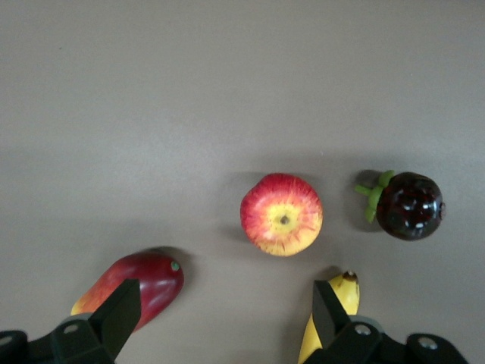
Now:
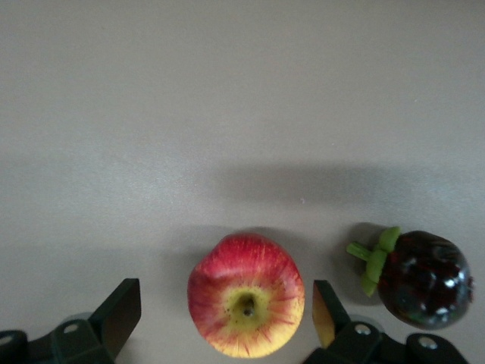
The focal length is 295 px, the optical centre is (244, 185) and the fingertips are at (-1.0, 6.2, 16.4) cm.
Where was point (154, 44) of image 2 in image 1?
[209, 34]
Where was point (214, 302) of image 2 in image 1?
[261, 215]
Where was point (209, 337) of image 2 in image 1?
[257, 239]
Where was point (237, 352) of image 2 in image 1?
[276, 248]
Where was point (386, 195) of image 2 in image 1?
[386, 148]
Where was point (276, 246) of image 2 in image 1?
[303, 180]
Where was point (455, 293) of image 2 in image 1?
[430, 212]
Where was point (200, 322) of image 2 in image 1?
[251, 229]
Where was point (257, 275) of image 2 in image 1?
[290, 196]
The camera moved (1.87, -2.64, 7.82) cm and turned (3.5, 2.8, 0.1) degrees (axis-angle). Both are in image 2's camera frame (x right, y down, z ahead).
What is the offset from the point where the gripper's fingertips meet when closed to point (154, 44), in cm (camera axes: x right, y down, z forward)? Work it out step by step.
In image 1: (209, 34)
Lens distortion: small
Without the rotation = (209, 34) rotated by (-3.5, -2.8, -0.1) degrees = (195, 55)
Disparity in x = 195 - 154 = 41 px
Pixels from centre = 195 - 244 = -49 px
Depth = (focal length * move right - pixels from centre * move ahead) / disparity = (295 * 1.87 - (-49) * 7.82) / 41 = (551.65 - (-383.18)) / 41 = 934.83 / 41 = 22.8 cm
Right of the camera = (x - centre x) * depth / focal length = (154 - 244) * 22.8 / 295 = -7.0 cm
Down from the camera = (y - centre y) * depth / focal length = (44 - 185) * 22.8 / 295 = -10.9 cm
Offset = (right, down, depth) - fingertips = (-7.0, -10.9, 22.8) - (-1.0, 6.2, 16.4) = (-6.0, -17.1, 6.4) cm
Would the fingertips close on that exact spot? no
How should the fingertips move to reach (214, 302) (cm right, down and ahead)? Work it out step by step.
In image 1: (261, 215)
Lens distortion: small
Without the rotation = (261, 215) rotated by (-3.5, -2.8, -0.1) degrees = (247, 233)
Disparity in y = 233 - 302 = -69 px
Pixels from centre = 233 - 185 = 48 px
Depth = (focal length * move down - pixels from centre * move ahead) / disparity = (295 * (-2.64) - 48 * 7.82) / (-69) = (-778.8 - 375.36) / (-69) = -1154.16 / (-69) = 16.7 cm
Right of the camera = (x - centre x) * depth / focal length = (214 - 244) * 16.7 / 295 = -1.7 cm
Down from the camera = (y - centre y) * depth / focal length = (302 - 185) * 16.7 / 295 = 6.6 cm
Offset = (right, down, depth) - fingertips = (-1.7, 6.6, 16.7) - (-1.0, 6.2, 16.4) = (-0.7, 0.4, 0.3) cm
Would the fingertips close on that exact spot? yes
